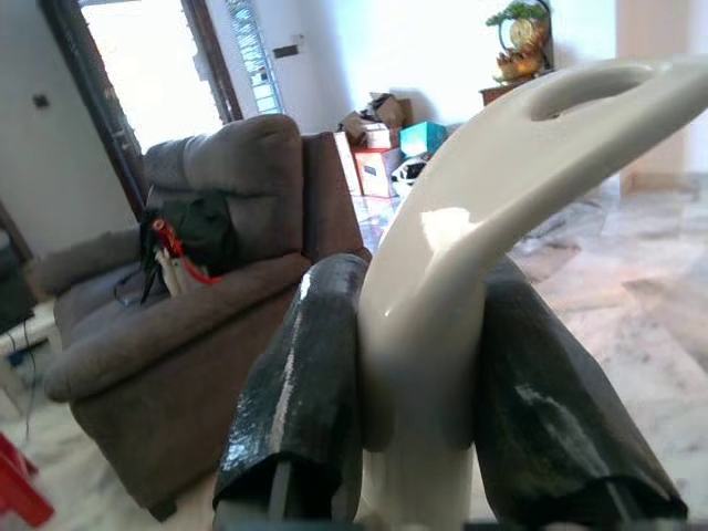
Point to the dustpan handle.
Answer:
(487,210)

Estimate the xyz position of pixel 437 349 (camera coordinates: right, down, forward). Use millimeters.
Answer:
(11, 12, 61)

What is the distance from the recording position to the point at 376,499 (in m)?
0.08

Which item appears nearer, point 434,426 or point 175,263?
point 434,426

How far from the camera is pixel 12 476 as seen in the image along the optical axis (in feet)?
3.73

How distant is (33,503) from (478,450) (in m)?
1.52

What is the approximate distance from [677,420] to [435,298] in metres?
1.21

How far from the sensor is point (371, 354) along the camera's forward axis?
0.212ft

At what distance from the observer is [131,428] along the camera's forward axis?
931mm

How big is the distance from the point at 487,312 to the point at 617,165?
2.7 cm

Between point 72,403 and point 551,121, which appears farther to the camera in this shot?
point 72,403

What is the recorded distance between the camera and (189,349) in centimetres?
96.8

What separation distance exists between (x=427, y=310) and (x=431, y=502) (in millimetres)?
42

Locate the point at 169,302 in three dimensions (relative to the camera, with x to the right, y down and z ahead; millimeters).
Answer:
(-440, 102, 1028)

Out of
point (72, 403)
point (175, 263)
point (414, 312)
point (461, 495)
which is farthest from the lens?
point (175, 263)

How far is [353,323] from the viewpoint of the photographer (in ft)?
0.22

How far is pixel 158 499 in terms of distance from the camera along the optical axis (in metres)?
1.02

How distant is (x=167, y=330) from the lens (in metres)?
0.95
